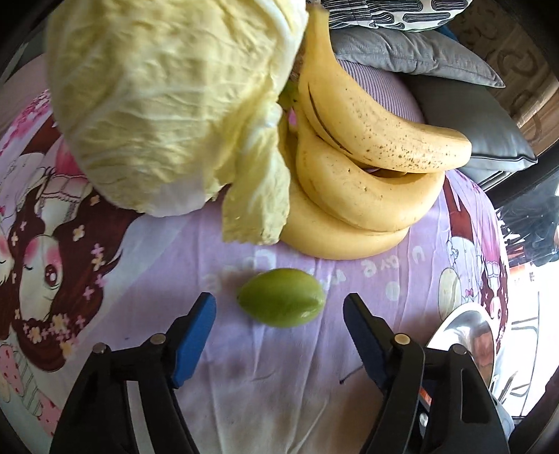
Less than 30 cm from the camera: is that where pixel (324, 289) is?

Yep.

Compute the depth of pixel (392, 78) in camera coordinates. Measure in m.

0.337 m or so.

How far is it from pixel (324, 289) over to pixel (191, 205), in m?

Around 0.111 m, point to point.

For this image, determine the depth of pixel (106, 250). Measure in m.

I'd say 0.123 m.

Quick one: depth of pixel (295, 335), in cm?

Roughly 13.8 cm.

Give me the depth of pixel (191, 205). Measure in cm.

Pixel (191, 205) sits about 11.0 cm away.

